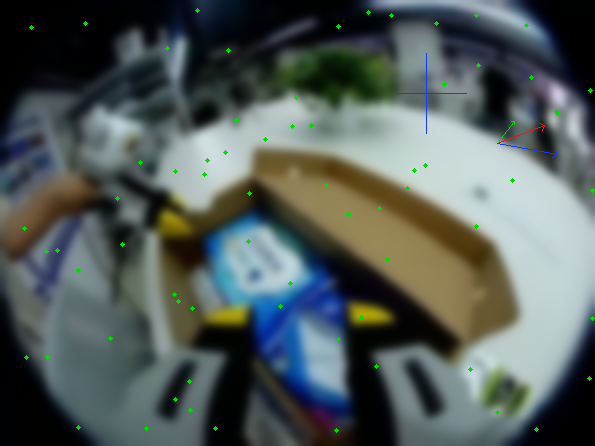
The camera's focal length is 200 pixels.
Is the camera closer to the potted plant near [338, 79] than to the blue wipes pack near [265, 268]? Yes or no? no
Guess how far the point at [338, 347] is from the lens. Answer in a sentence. Judging by eye, the point at [338, 347] is 12.9 centimeters from the camera.
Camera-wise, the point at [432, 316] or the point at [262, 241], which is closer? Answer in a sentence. Of the point at [432, 316] and the point at [262, 241], the lower depth value goes to the point at [432, 316].
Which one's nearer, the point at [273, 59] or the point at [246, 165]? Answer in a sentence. Of the point at [273, 59] and the point at [246, 165], nearest the camera position is the point at [246, 165].
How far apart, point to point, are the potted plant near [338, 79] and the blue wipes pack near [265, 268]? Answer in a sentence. Taking depth into account, the potted plant near [338, 79] and the blue wipes pack near [265, 268] are 49.9 centimeters apart.
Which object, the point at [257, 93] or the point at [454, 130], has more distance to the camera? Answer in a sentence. Ranking the point at [257, 93] and the point at [454, 130] by depth, the farther comes out as the point at [257, 93].
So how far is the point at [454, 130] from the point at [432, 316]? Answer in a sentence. The vector from the point at [454, 130] to the point at [432, 316] has a length of 76.5 centimeters.
